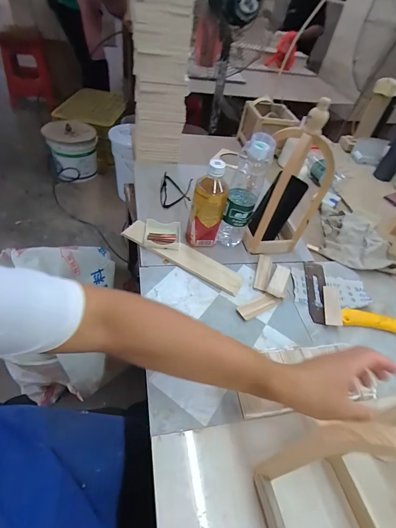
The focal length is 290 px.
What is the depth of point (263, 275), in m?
0.600
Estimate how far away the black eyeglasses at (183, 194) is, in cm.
75.2
